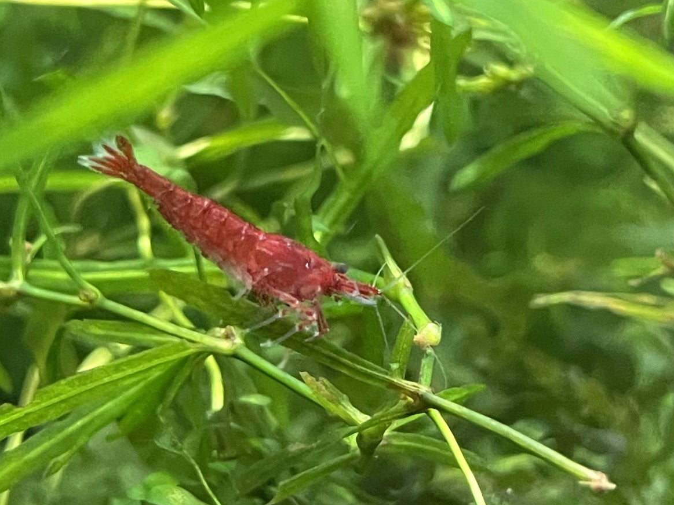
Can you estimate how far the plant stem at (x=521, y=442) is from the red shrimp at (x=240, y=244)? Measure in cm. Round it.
~3 cm
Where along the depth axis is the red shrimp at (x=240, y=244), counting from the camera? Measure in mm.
~95 mm
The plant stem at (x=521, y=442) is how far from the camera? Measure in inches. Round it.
~3 in
